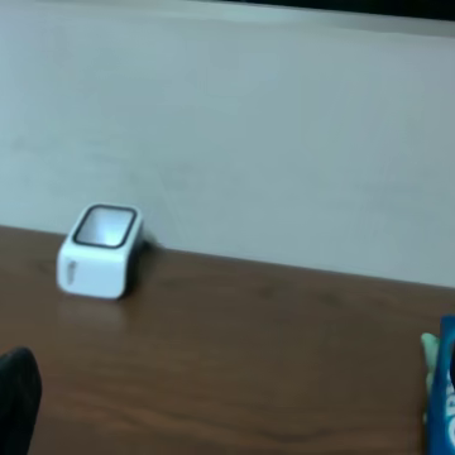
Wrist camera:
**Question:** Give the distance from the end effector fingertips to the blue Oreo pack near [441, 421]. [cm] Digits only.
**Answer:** 34.6

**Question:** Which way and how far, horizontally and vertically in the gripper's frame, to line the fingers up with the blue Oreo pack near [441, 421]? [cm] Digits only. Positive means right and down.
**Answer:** 18.1, 23.2

